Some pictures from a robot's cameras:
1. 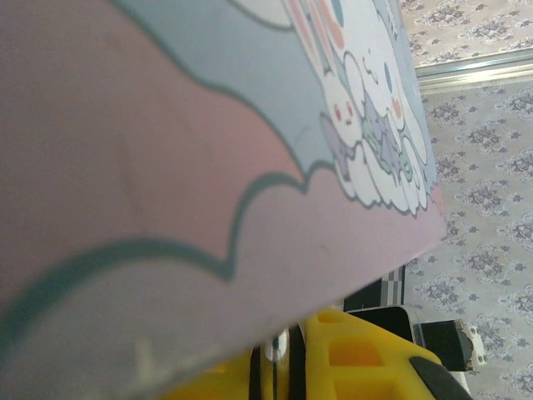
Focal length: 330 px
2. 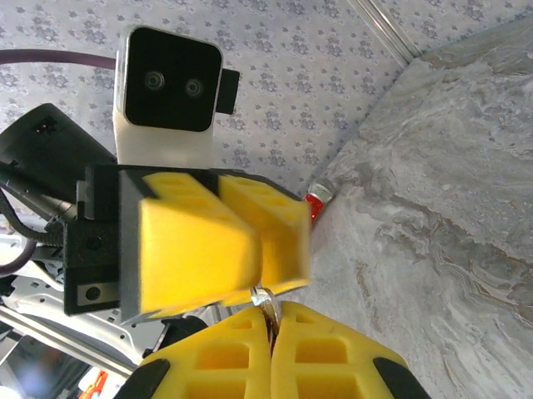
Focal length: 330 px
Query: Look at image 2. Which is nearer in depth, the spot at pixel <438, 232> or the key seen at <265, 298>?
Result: the key seen at <265, 298>
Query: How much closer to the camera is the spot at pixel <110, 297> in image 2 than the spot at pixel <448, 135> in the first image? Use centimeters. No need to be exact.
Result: 48 cm
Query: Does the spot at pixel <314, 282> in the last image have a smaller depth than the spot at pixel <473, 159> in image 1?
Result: yes
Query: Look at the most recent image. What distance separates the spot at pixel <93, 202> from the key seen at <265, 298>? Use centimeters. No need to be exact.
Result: approx. 9 cm
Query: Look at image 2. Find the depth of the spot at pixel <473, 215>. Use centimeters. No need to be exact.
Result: approx. 36 cm
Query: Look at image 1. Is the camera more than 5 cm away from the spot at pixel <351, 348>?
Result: yes
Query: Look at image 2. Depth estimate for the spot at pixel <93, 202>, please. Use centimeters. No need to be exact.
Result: approx. 14 cm
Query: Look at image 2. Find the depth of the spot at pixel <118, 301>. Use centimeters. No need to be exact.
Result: approx. 15 cm
